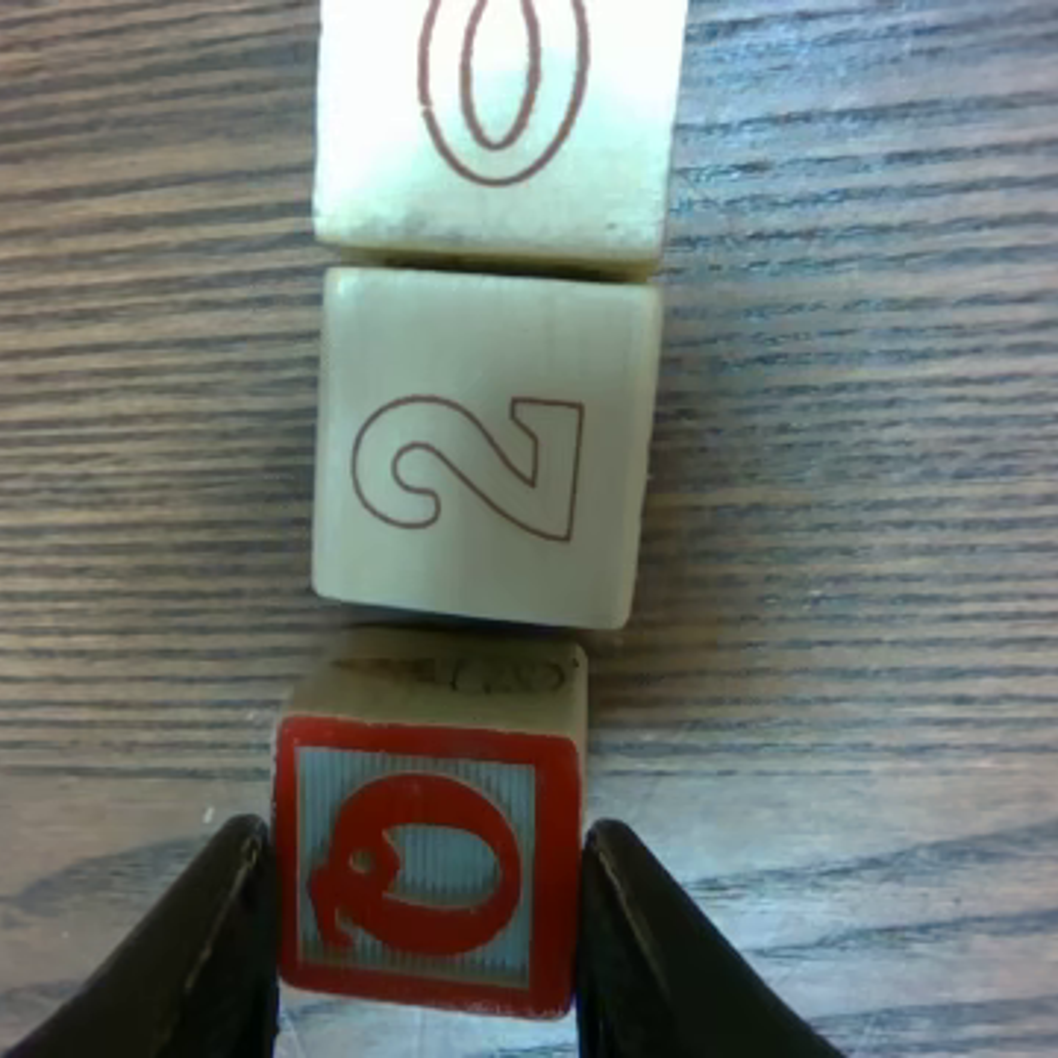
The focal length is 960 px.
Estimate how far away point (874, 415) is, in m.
0.107
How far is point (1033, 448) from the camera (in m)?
0.105
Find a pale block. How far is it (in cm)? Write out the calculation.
Pixel: (489, 368)
Edge pixels: (472, 616), (495, 276)
Size in pixels = sqrt((495 - 472)^2 + (616 - 276)^2) = 341 px
Real size ≈ 3.0 cm
Depth = focal length * real size / size in pixels = 960 * 3.0 / 341 = 8.4 cm
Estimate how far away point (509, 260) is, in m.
0.082
